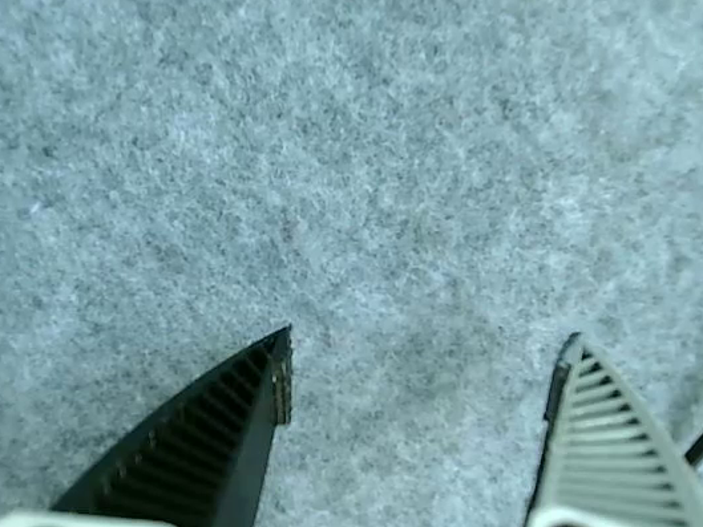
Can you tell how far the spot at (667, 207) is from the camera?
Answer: 13.0 cm
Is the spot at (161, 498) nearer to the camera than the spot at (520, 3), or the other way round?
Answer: The spot at (161, 498)
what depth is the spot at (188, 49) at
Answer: 11.4 cm
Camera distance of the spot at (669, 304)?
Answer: 13.6 cm
